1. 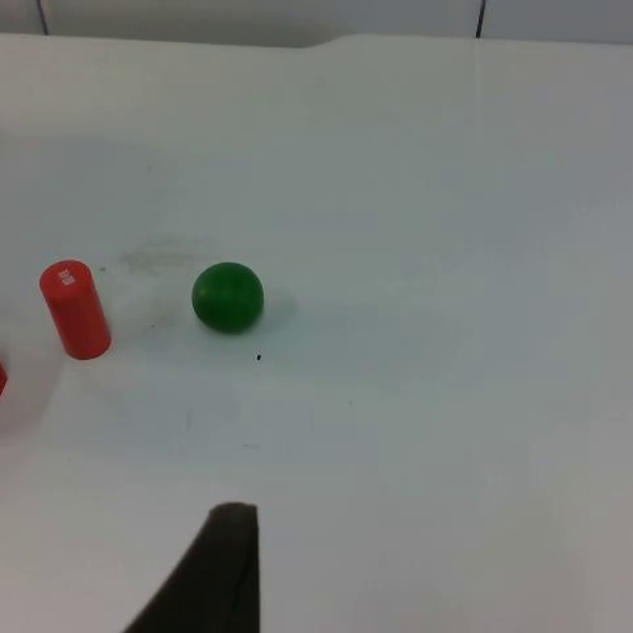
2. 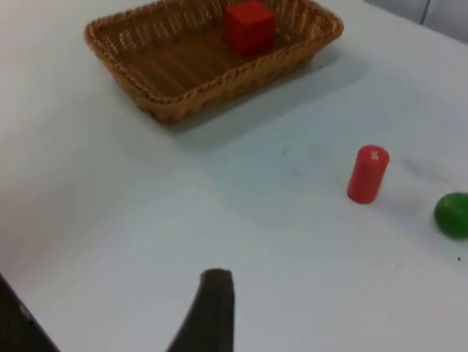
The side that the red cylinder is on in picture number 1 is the left.
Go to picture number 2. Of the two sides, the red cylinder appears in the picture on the right.
